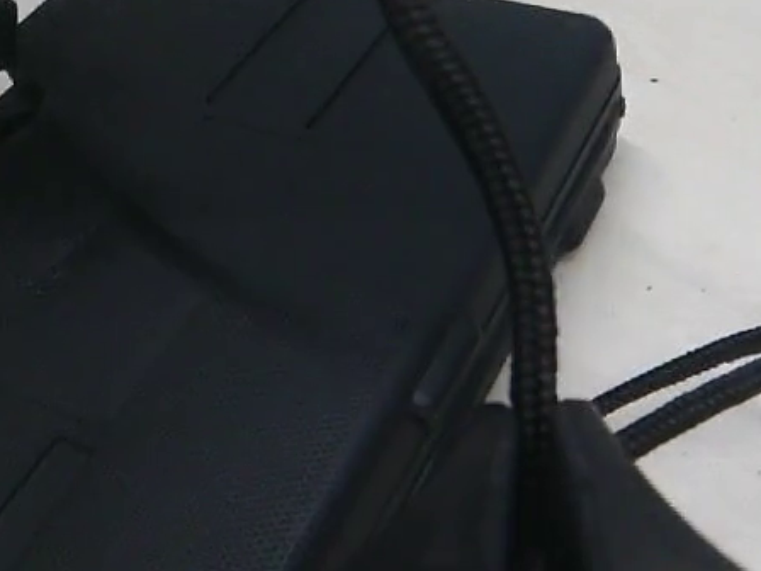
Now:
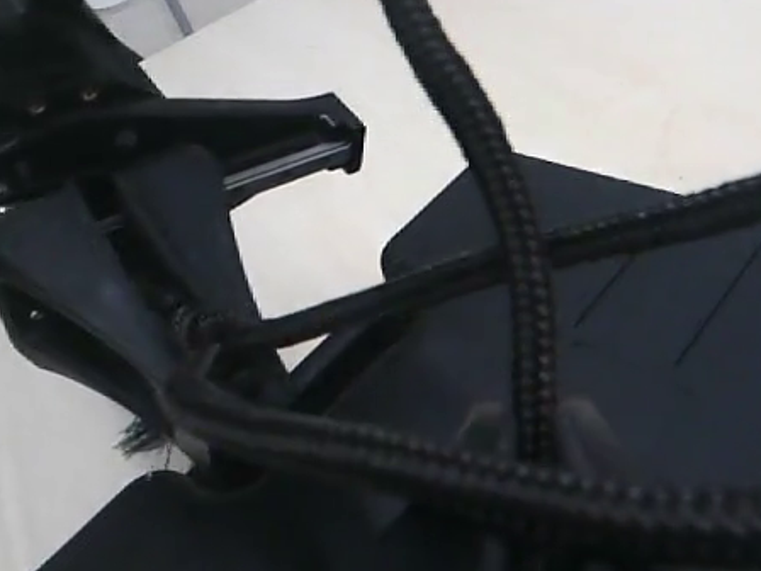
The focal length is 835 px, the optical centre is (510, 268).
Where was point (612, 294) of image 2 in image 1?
[248, 67]
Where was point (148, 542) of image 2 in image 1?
out of view
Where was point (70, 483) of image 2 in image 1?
out of view
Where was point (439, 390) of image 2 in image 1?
[55, 175]
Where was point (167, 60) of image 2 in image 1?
out of view
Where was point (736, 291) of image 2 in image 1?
[371, 55]
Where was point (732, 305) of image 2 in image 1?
[367, 68]
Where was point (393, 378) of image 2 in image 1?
[5, 170]
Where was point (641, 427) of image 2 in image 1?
[266, 187]
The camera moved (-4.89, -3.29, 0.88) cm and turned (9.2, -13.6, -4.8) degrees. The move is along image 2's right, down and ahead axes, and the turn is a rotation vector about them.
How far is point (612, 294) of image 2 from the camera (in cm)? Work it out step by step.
Match in image 1: (248, 67)
Lens distortion: small
With the camera's turn undone = (248, 67) rotated by (-9.2, 13.6, 4.8) degrees = (469, 199)
Disparity in x = 469 - 612 = -143 px
Pixels from centre = 469 - 510 = -41 px
Depth = (focal length * move right - pixels from centre * move ahead) / disparity = (835 * (-4.89) - (-41) * 0.88) / (-143) = (-4083.15 - (-36.08)) / (-143) = -4047.07 / (-143) = 28.3 cm
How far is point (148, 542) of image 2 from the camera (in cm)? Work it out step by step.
Match in image 1: out of view, so can't triangulate
Estimated depth ≈ 25.3 cm
